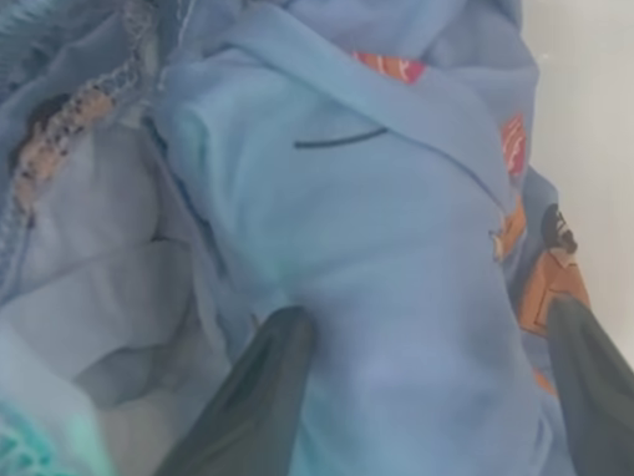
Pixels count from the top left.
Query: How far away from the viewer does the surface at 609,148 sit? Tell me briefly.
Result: The depth is 7.2 in.
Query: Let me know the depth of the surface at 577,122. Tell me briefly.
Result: Roughly 7.3 in.
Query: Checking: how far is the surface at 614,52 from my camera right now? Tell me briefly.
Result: The camera is 7.1 in from the surface at 614,52.
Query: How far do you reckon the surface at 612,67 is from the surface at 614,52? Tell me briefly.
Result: Just about 0.2 in.
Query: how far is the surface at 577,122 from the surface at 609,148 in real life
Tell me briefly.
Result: Somewhere around 0.6 in.
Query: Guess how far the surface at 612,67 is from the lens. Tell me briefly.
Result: That's 7.1 in.
